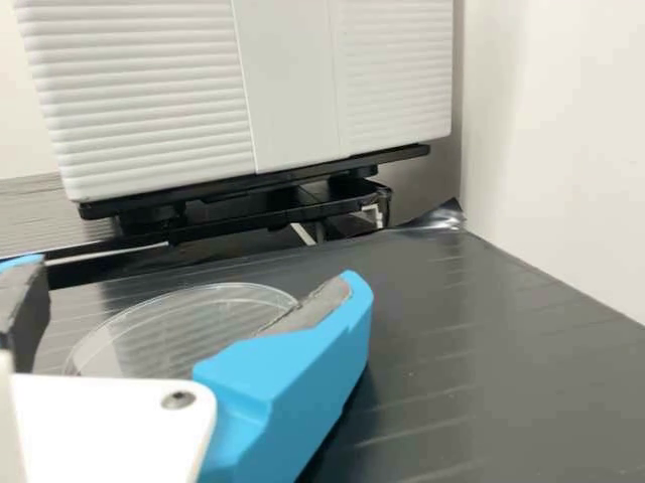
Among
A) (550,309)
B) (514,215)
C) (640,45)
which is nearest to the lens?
(550,309)

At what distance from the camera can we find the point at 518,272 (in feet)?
0.735

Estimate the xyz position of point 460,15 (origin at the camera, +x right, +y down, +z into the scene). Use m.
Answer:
(0.111, -0.182, 0.369)

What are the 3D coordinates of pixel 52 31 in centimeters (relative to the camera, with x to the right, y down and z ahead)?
(-15.1, -11.8, 25.5)

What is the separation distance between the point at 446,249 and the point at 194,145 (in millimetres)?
179

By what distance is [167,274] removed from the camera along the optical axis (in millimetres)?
266

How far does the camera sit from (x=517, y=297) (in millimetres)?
201

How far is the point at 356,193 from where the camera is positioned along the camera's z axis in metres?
0.414

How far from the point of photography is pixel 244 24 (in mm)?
299

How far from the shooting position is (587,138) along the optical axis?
0.309m

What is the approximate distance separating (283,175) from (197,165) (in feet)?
0.241

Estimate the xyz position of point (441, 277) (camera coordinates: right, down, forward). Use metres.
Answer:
(0.060, 0.018, 0.227)

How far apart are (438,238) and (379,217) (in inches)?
5.31

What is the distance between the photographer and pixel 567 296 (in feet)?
0.652

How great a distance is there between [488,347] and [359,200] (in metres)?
0.244

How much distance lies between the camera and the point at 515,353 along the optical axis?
16.4 centimetres

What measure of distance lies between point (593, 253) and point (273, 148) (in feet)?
0.792

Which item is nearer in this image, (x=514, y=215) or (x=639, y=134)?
(x=639, y=134)

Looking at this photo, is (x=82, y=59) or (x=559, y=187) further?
(x=559, y=187)

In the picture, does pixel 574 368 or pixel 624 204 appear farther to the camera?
pixel 624 204

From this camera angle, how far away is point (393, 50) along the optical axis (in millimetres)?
349

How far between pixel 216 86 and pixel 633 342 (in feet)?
0.882

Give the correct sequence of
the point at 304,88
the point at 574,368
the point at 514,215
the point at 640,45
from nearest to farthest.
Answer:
the point at 574,368 < the point at 640,45 < the point at 304,88 < the point at 514,215
